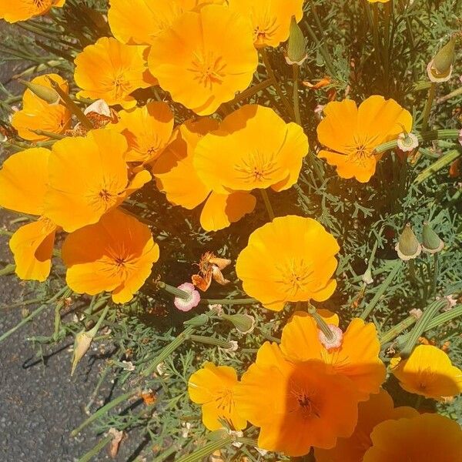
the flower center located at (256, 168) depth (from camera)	18.3 inches
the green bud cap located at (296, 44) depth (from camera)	17.0 inches
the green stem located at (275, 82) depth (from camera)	18.4 inches
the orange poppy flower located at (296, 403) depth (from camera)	16.9 inches
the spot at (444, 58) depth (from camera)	16.8 inches
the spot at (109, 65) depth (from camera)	20.8 inches
